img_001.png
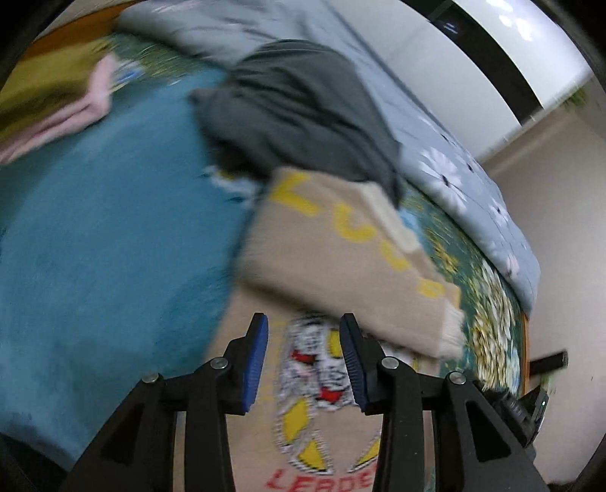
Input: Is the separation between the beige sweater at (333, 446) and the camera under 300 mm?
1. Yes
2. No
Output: 1
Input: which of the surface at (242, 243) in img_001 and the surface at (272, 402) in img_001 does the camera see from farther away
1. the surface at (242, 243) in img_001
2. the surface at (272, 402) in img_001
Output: 1
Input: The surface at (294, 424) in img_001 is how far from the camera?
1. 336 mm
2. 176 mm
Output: 2
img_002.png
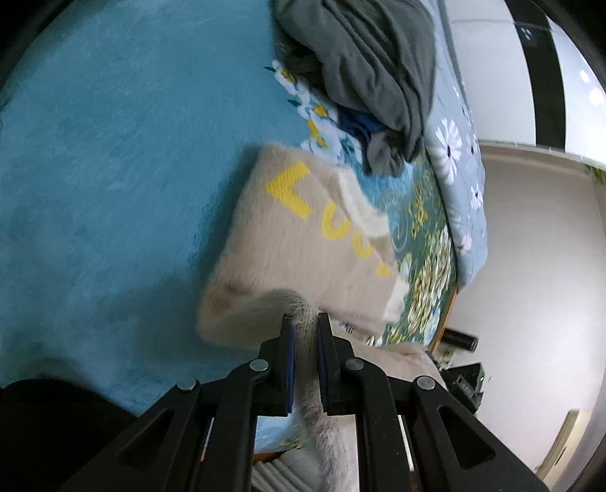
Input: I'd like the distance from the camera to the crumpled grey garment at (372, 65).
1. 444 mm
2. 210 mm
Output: 2
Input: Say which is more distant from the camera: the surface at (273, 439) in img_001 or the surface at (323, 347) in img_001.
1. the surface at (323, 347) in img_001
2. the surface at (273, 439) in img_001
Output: 1
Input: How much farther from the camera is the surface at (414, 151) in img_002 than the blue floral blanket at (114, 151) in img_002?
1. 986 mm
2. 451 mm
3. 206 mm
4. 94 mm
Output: 3
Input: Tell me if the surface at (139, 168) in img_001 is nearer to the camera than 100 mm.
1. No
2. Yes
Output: 1
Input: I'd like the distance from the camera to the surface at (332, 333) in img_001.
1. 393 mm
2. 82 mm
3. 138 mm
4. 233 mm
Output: 4
